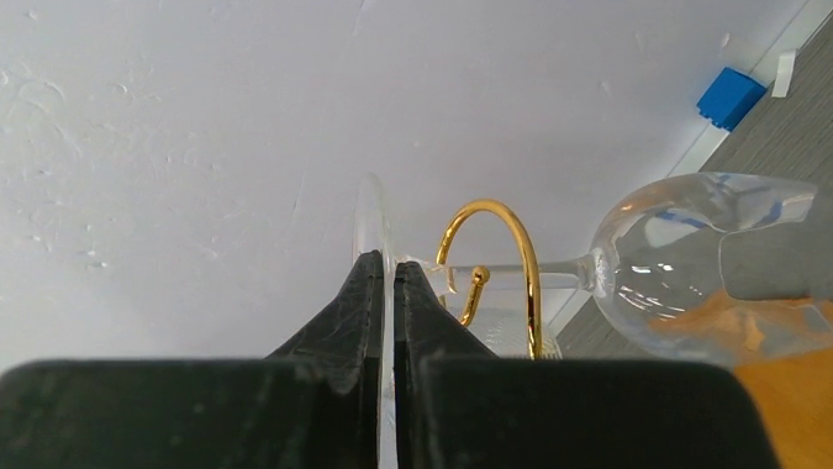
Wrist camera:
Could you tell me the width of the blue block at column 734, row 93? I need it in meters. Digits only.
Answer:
0.036
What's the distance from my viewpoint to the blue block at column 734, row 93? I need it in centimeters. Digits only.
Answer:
43.8
